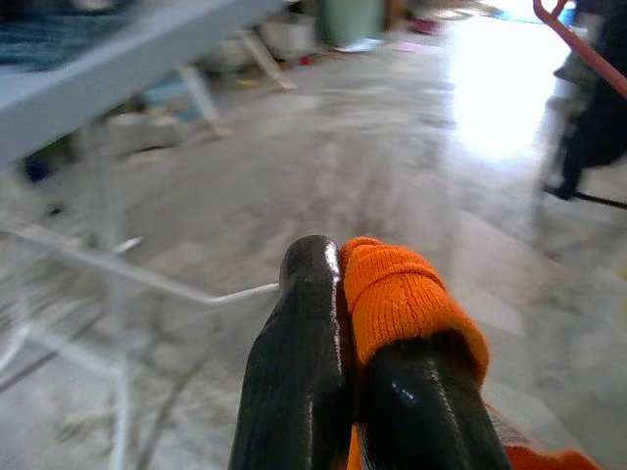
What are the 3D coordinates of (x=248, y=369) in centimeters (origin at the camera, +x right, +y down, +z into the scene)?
(-1.1, 2.1, 6.1)

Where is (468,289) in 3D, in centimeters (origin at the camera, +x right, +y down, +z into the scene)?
(37.2, 14.0, 97.8)

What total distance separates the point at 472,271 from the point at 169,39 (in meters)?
0.865

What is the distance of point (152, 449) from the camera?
30.85 inches

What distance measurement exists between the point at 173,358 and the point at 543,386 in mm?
801

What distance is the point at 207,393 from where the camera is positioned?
851 mm

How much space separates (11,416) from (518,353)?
1.103 meters

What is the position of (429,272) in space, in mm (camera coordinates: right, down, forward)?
(20, 7, 69)

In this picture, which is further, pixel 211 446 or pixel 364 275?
pixel 211 446

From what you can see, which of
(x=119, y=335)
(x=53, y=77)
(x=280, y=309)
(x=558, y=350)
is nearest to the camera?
(x=280, y=309)

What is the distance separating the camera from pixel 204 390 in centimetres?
85.7

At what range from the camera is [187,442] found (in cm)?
78.7

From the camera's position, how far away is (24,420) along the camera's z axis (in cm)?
84.7

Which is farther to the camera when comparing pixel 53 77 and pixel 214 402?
pixel 214 402

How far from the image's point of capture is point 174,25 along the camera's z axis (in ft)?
1.487

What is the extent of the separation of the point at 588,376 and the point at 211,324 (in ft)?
2.742

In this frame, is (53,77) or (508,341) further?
(508,341)

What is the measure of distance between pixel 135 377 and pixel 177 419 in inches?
6.07

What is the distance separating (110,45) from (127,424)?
66.2cm

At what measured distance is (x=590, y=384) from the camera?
80.6 cm

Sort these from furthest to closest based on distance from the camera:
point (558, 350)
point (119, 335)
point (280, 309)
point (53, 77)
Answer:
point (558, 350)
point (119, 335)
point (53, 77)
point (280, 309)

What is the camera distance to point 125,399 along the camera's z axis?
0.745 metres

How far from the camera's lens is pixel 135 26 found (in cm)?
46.1
